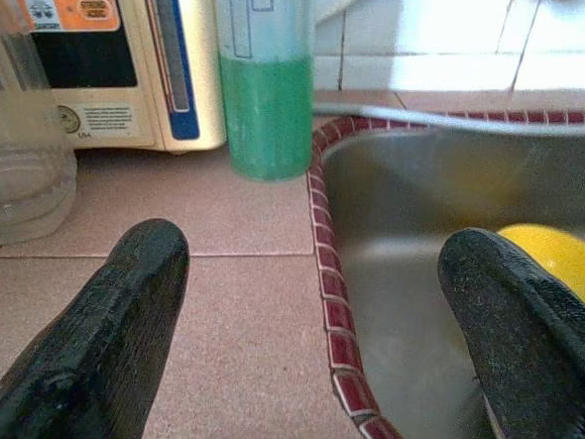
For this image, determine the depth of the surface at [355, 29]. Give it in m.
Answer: 0.402 m
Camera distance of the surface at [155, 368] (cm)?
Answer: 8.0 cm
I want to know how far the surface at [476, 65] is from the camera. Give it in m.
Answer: 0.428 m
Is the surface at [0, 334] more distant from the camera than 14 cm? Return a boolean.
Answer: true
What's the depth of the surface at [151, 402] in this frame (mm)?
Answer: 79 mm
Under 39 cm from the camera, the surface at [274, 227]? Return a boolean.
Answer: true
